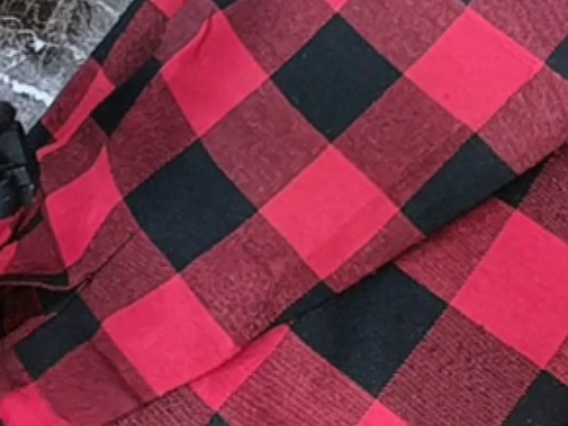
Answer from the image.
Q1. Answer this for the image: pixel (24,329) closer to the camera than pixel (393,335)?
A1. No.

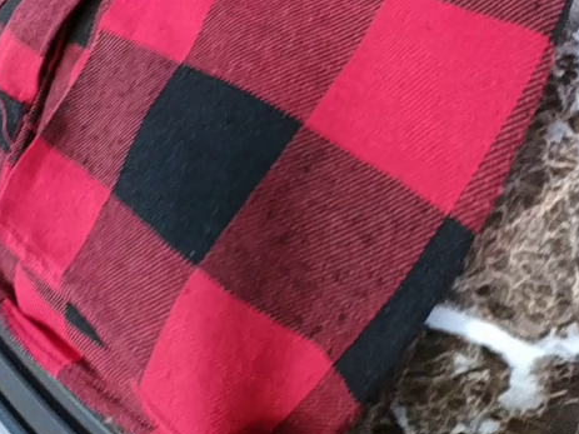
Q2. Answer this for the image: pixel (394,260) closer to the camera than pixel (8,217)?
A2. Yes.

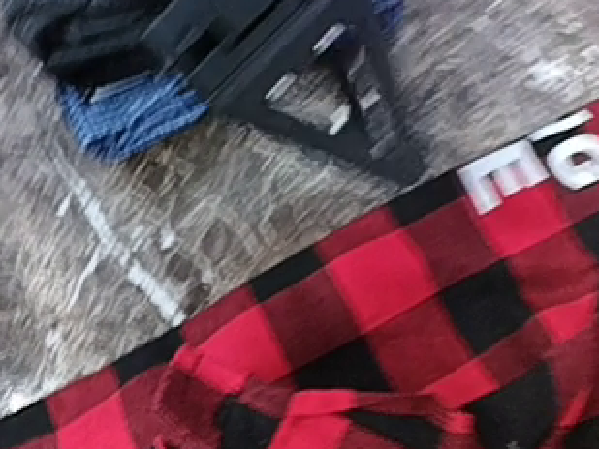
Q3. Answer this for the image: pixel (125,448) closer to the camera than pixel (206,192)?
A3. Yes.

